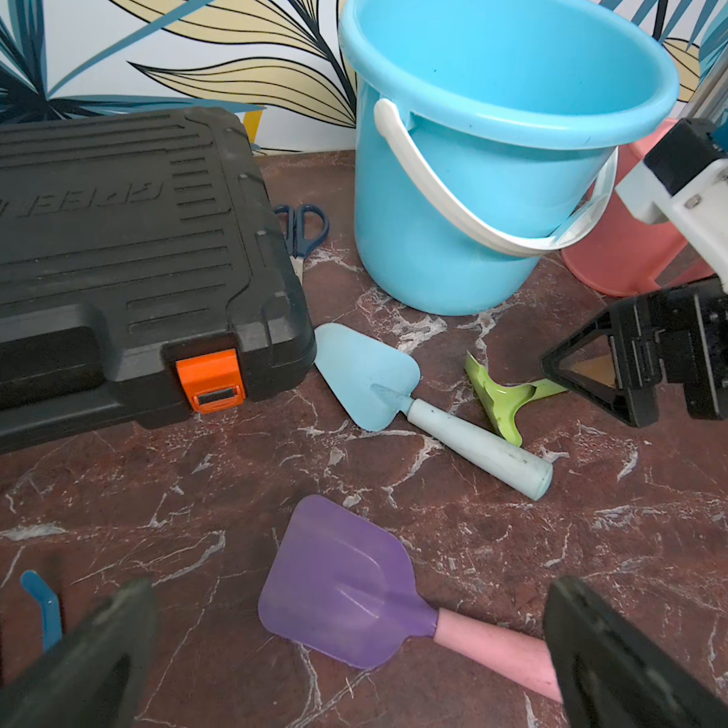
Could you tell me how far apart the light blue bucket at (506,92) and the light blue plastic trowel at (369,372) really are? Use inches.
I get 10.4 inches.
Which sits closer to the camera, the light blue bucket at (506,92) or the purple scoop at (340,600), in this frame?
The purple scoop is closer.
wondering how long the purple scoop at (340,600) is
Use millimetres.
Looks like 100 millimetres.
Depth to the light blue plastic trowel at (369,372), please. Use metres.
I'd estimate 0.331 metres.
